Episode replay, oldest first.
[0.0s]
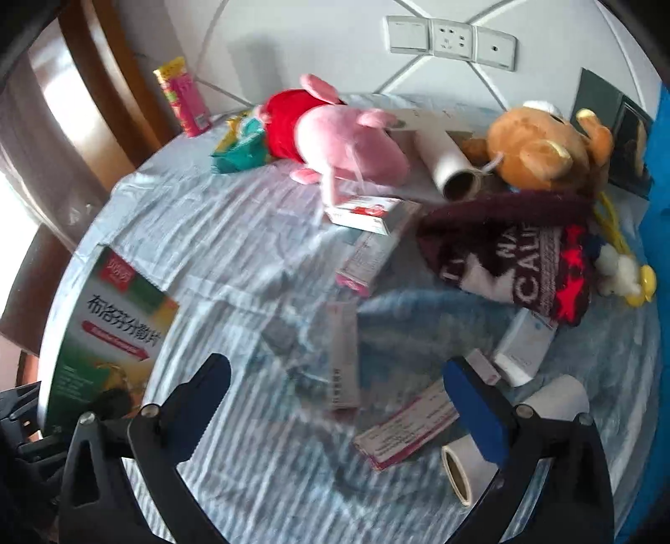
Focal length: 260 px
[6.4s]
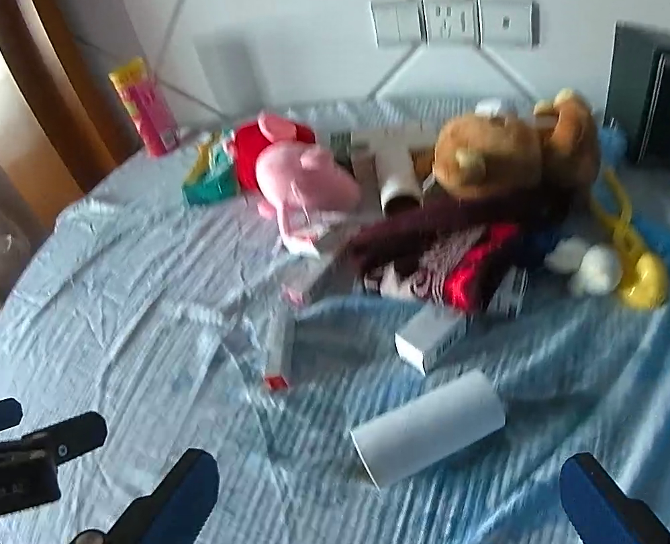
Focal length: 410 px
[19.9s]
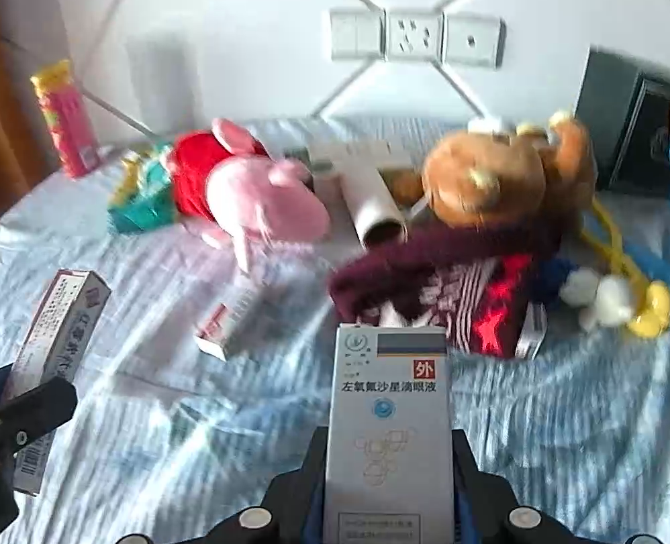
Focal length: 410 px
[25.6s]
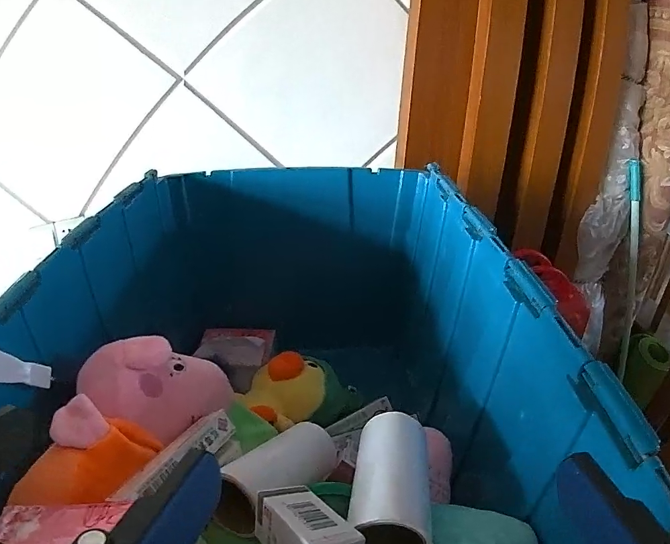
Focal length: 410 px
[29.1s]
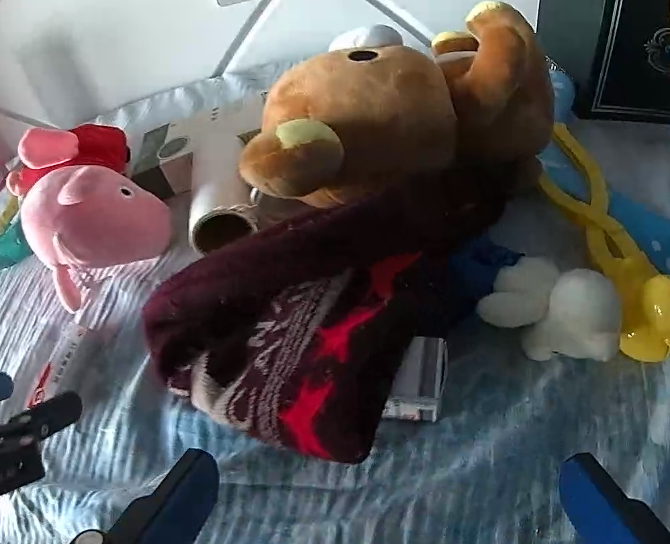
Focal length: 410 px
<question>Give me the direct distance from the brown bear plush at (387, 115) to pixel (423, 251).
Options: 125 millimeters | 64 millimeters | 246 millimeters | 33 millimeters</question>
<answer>64 millimeters</answer>
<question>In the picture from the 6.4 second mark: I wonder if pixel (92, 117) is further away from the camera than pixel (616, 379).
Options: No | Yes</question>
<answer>Yes</answer>
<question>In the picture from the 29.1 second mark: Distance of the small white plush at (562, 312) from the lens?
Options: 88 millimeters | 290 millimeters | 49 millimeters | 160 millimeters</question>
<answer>160 millimeters</answer>
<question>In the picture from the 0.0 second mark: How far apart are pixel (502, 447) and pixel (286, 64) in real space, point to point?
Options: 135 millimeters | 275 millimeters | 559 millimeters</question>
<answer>559 millimeters</answer>
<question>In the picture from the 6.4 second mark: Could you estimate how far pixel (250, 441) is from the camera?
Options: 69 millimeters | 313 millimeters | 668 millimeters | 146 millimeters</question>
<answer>313 millimeters</answer>
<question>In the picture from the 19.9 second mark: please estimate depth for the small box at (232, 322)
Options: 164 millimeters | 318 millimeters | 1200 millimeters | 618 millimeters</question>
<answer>318 millimeters</answer>
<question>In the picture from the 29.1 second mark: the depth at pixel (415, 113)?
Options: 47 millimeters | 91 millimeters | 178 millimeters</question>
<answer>178 millimeters</answer>
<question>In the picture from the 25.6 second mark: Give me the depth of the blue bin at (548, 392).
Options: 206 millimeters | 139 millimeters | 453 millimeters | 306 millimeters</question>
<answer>206 millimeters</answer>
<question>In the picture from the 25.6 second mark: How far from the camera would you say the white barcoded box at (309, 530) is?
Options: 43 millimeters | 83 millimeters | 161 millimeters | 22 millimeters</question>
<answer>161 millimeters</answer>
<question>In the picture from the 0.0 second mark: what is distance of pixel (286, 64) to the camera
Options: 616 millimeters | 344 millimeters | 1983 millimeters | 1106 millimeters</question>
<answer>344 millimeters</answer>
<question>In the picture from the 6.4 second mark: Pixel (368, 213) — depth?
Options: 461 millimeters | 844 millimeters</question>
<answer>461 millimeters</answer>
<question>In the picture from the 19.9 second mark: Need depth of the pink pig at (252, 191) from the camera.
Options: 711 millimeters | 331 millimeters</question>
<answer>331 millimeters</answer>
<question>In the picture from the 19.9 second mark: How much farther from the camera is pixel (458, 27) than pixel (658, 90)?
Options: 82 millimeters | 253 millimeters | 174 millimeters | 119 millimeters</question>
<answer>174 millimeters</answer>
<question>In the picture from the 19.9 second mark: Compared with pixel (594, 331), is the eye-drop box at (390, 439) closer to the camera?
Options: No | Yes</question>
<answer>Yes</answer>
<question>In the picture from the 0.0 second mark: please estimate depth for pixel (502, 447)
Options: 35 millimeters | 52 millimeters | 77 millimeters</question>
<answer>52 millimeters</answer>
